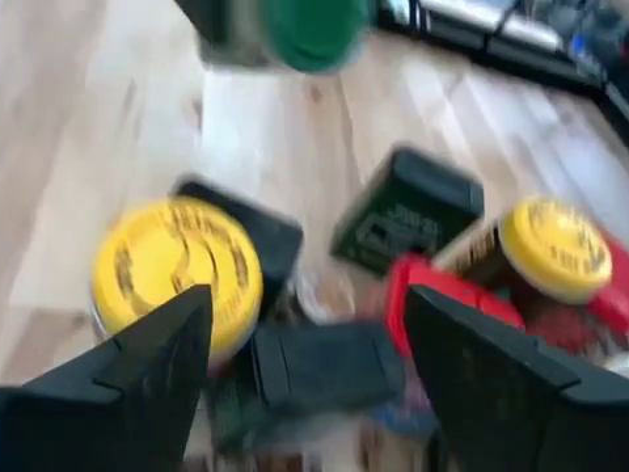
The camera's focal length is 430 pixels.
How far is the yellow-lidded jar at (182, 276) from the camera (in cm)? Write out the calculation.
True size ≈ 4.8 cm
Edges: (99, 249), (259, 302)
Size in pixels = sqrt((259 - 99)^2 + (302 - 249)^2) = 169 px
Distance from the camera = focal length * true size / size in pixels = 430 * 4.8 / 169 = 12.2 cm
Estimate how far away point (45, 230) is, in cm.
23.0
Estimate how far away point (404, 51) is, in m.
0.49
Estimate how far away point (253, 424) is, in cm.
14.9
